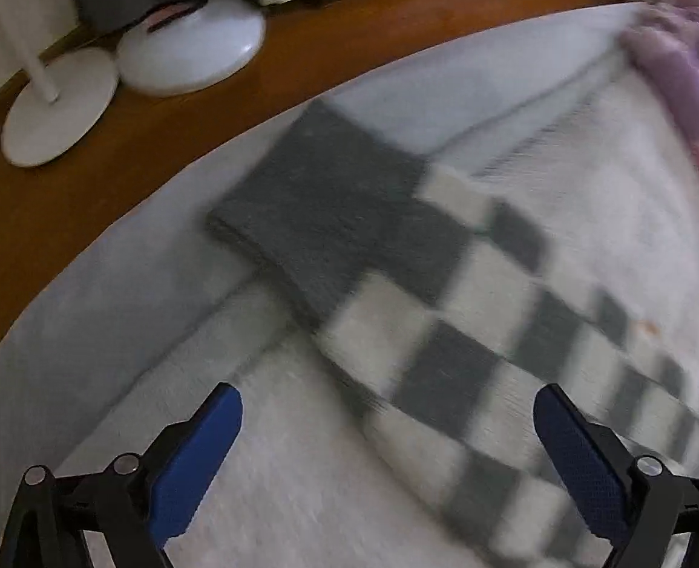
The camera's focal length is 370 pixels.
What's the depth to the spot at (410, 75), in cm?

The depth is 19.0 cm.

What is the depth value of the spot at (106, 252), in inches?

Roughly 5.5 in from the viewpoint.

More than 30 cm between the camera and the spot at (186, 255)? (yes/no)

No

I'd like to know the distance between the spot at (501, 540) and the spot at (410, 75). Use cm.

Just about 25.6 cm.

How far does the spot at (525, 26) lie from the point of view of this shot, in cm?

Estimated at 23.9 cm.

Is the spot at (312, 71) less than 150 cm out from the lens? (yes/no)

Yes

